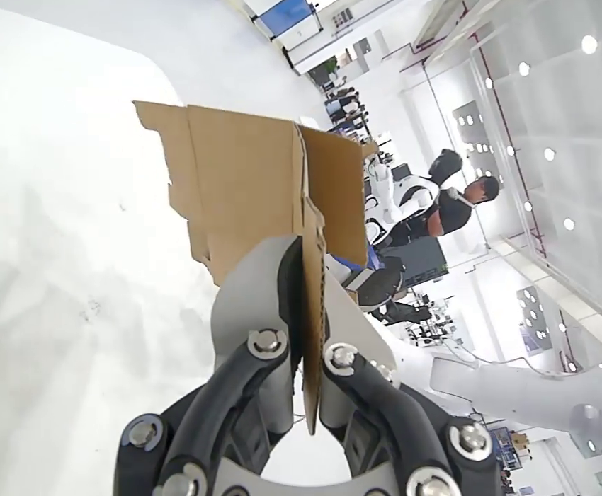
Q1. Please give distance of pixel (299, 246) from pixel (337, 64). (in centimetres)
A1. About 833.3 cm, straight-line.

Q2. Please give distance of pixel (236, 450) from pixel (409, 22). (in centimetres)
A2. About 893.0 cm, straight-line.

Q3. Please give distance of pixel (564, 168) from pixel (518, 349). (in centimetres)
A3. About 362.9 cm, straight-line.

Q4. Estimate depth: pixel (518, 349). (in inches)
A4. Approximately 266.5 in.

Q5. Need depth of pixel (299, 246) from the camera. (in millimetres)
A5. 117 mm.

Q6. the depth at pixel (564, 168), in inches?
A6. About 236.4 in.

